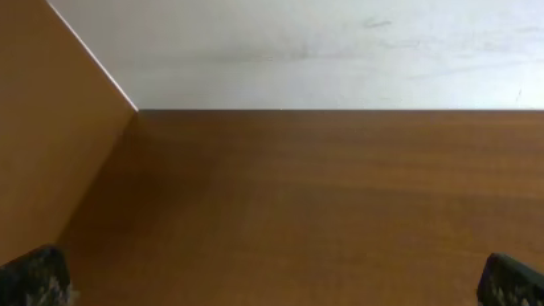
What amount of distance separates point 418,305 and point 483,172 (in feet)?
0.667

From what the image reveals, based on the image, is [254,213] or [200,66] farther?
[200,66]

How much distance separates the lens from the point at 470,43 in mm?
553

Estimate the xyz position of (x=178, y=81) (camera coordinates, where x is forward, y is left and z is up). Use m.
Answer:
(0.799, 0.175, 0.134)

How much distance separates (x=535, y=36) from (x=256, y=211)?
1.463 feet

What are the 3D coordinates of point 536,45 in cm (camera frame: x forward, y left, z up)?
(52.7, -33.8, 13.6)

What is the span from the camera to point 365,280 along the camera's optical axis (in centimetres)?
54.2

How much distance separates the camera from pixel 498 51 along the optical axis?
55.0 centimetres

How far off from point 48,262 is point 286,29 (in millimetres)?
577

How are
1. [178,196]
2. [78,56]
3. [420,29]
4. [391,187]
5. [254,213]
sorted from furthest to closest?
[78,56]
[178,196]
[254,213]
[391,187]
[420,29]

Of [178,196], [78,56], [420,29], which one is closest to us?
[420,29]

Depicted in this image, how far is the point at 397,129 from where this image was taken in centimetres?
67.0

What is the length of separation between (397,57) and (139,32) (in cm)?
42.6

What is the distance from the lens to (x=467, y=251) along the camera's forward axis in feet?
1.717

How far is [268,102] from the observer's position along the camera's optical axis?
2.543 feet

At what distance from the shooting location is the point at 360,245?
57.2 centimetres

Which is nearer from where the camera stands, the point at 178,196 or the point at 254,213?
the point at 254,213

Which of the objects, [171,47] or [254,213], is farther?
[171,47]

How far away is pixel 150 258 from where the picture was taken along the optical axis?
66.5cm

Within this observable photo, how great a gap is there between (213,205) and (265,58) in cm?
24.8

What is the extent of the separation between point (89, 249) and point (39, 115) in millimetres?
235

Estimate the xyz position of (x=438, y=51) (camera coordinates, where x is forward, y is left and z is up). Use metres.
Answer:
(0.577, -0.230, 0.141)

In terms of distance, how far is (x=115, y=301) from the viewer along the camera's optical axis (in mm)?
639
